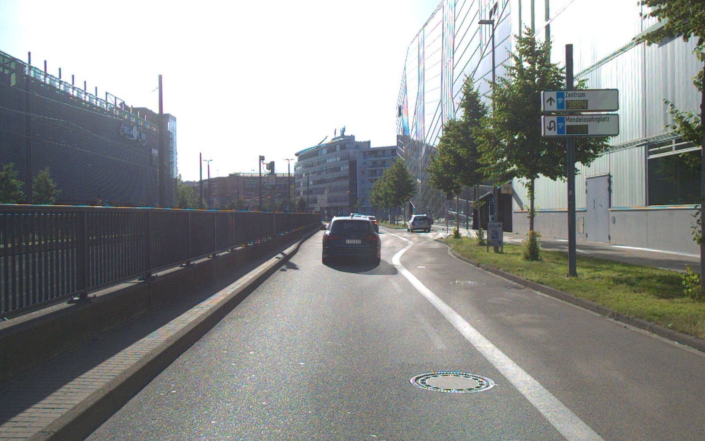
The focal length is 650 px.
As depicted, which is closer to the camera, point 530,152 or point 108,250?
point 108,250

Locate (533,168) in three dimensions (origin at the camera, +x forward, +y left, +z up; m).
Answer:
(19.84, -5.50, 1.50)

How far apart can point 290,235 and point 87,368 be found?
27852 millimetres

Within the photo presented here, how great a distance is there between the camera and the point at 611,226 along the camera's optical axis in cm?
2697

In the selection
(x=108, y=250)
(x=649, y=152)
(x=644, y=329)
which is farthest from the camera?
(x=649, y=152)

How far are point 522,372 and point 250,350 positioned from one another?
10.1 feet

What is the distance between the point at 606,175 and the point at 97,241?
947 inches

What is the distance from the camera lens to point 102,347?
6.75 meters

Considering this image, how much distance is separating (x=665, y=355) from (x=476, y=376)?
2472 millimetres

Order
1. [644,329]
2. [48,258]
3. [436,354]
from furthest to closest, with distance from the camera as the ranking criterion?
1. [644,329]
2. [436,354]
3. [48,258]

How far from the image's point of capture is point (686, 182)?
30629mm

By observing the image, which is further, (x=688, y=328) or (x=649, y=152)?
(x=649, y=152)

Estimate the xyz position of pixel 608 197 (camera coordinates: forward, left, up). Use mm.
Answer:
(27159, -10664, 926)

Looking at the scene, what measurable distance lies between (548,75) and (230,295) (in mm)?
13586

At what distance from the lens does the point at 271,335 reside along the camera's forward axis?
831 centimetres

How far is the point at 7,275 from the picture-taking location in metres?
5.56

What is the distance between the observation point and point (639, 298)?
1089cm

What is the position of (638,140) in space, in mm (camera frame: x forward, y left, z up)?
(24362, -10708, 2836)

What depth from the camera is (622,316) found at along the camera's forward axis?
32.8 ft

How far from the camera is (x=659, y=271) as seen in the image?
50.5ft

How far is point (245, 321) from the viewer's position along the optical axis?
9477mm

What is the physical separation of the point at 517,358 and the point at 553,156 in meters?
14.2

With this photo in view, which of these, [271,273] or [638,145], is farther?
[638,145]
